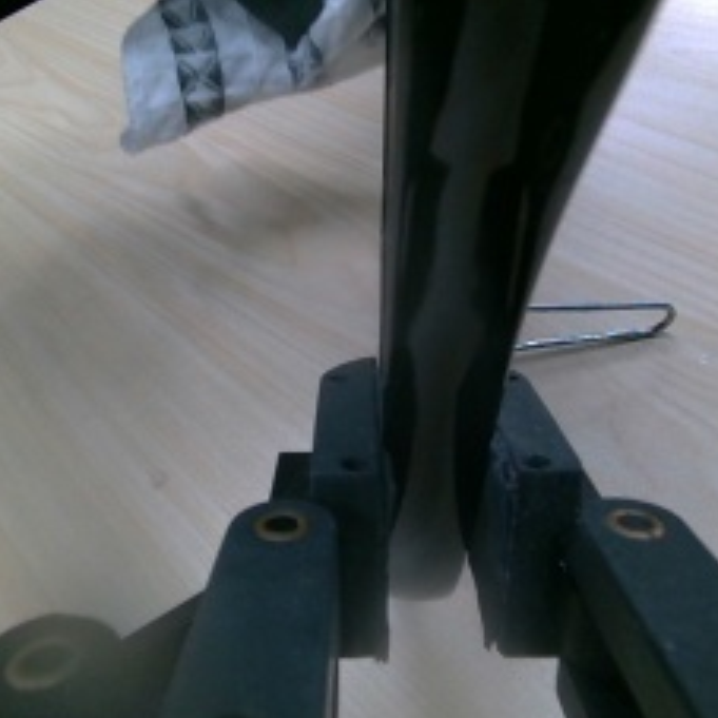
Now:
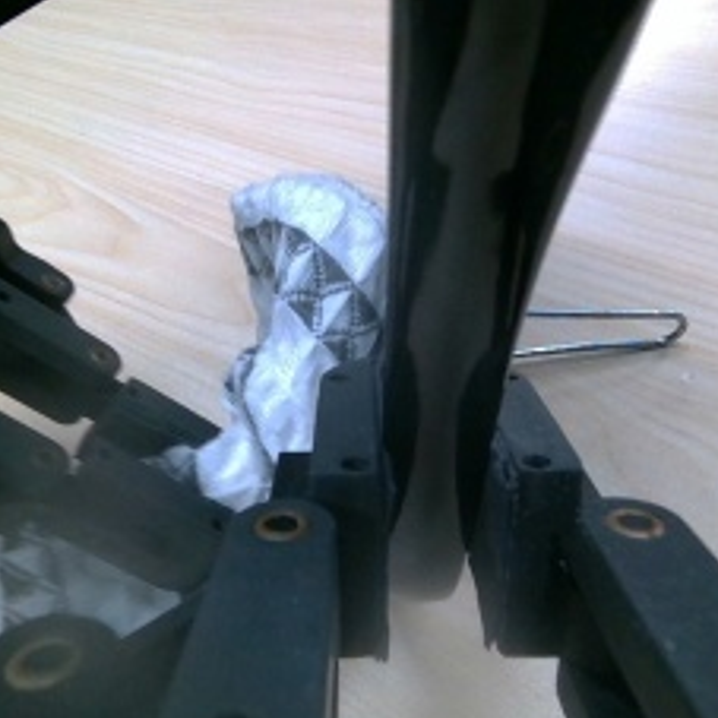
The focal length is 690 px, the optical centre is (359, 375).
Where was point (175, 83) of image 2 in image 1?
hidden
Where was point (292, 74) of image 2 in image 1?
hidden
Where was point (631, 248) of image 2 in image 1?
[672, 228]
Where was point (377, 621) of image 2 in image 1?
on the gripper
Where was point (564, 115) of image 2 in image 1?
on the gripper
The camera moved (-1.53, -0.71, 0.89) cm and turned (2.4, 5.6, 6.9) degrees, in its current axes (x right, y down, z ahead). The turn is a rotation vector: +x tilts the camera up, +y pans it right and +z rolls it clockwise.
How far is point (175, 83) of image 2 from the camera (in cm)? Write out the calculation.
Match in image 1: hidden, so can't triangulate
Estimated depth ~ 36.3 cm
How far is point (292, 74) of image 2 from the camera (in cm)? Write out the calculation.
Match in image 1: hidden, so can't triangulate
Estimated depth ~ 34.5 cm
